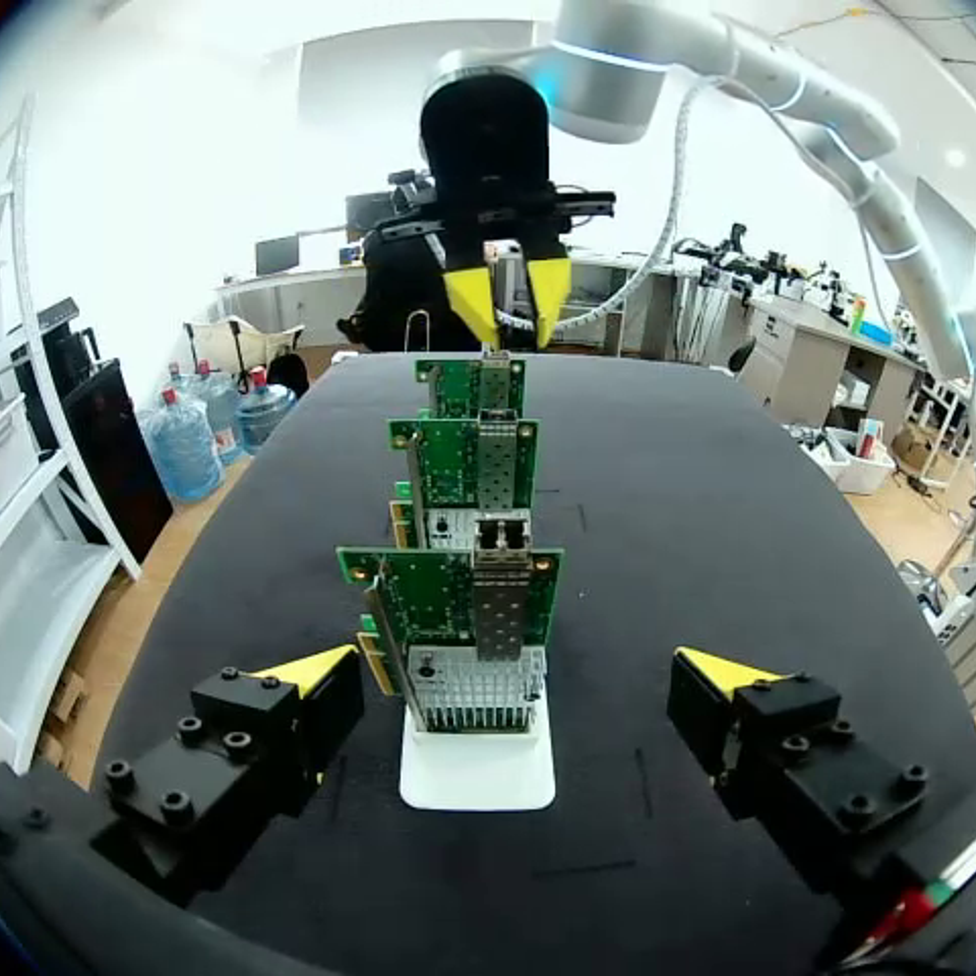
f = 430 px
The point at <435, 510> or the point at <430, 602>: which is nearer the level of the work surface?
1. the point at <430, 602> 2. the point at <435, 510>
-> 2
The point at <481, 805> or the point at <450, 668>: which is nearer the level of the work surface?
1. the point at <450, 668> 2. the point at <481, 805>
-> 2
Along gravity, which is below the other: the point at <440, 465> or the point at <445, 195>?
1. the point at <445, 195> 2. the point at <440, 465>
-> 2
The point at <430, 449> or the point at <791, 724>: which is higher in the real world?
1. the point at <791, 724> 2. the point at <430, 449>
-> 1
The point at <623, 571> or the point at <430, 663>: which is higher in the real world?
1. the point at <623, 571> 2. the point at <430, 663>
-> 2
